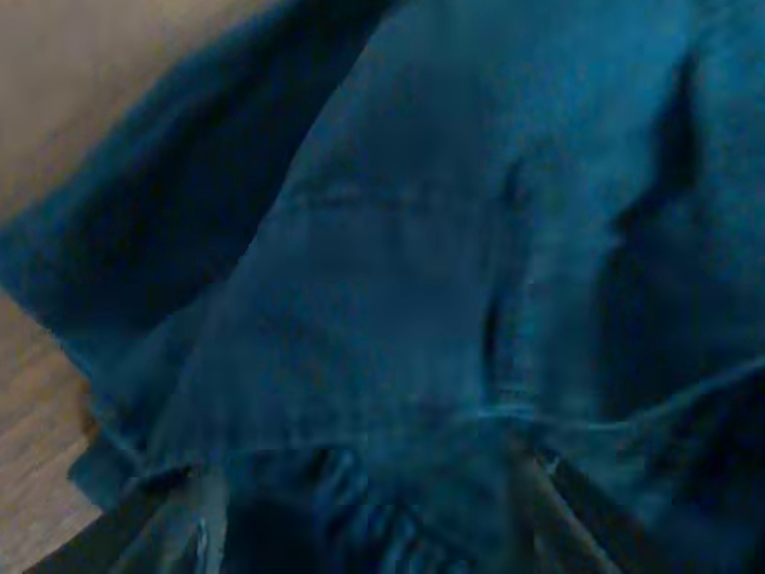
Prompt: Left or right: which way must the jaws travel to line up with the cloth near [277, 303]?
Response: With the gripper as reference, the cloth near [277, 303] sits to the left.

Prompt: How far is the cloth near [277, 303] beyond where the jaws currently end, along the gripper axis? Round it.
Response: The approach depth from the fingertips to the cloth near [277, 303] is about 1 inch.

